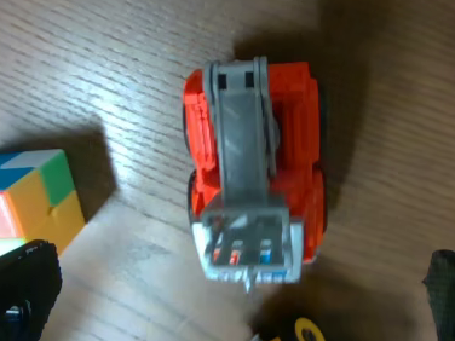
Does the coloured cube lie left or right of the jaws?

left

